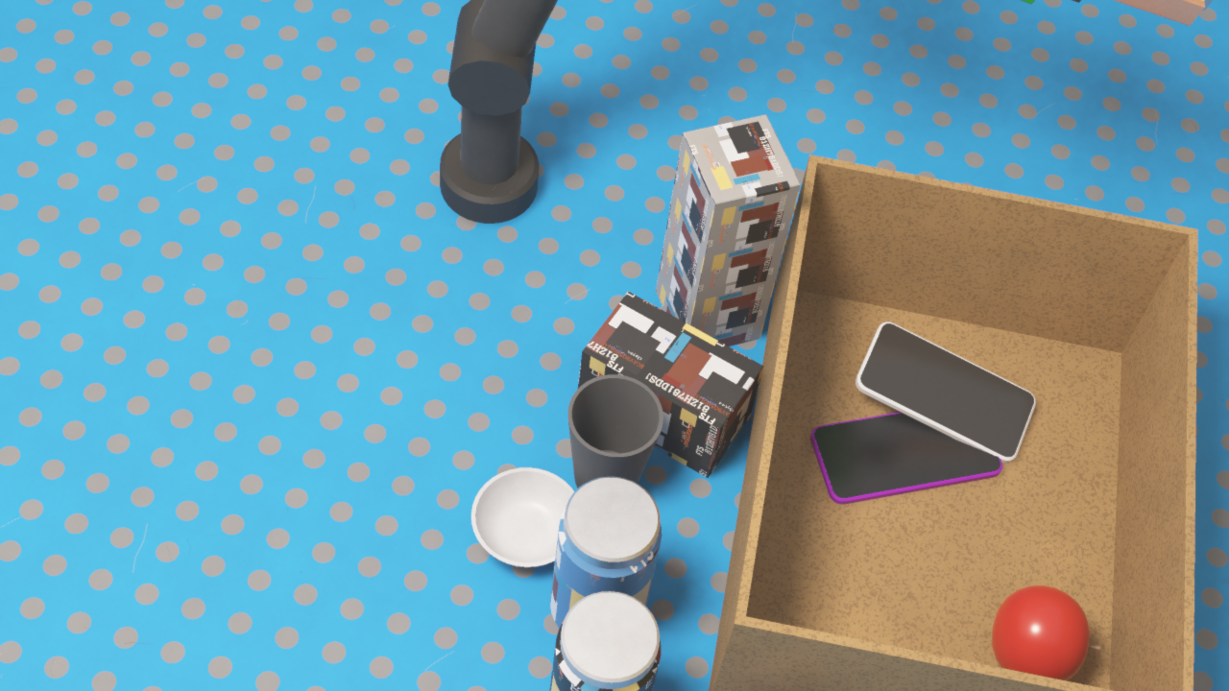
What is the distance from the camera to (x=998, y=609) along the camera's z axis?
1.371 meters

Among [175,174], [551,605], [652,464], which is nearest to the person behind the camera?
[551,605]

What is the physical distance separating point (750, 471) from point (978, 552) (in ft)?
0.662

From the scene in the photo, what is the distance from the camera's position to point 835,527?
1440 millimetres

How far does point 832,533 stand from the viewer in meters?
1.437

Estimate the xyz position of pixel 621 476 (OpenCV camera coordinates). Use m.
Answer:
(0.005, 0.098, 1.389)

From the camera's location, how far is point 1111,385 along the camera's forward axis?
1533mm

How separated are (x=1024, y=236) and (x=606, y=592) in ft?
1.507

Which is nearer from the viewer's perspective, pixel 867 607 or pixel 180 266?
pixel 867 607

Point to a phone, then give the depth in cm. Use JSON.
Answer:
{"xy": [894, 458], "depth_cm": 146.8}

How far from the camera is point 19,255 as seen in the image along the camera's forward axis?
59.88 inches

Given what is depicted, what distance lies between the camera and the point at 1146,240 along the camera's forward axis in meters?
1.426

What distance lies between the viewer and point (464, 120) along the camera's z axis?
1506 millimetres

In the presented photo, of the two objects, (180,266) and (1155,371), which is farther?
(180,266)

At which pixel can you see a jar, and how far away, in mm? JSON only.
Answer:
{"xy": [605, 543], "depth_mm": 1259}

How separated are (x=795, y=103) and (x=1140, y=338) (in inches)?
14.97

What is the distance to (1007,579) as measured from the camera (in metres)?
1.427

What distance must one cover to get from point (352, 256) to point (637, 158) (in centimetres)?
26.6

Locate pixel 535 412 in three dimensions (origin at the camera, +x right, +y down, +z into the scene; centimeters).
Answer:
(-6.3, 5.3, 147.9)
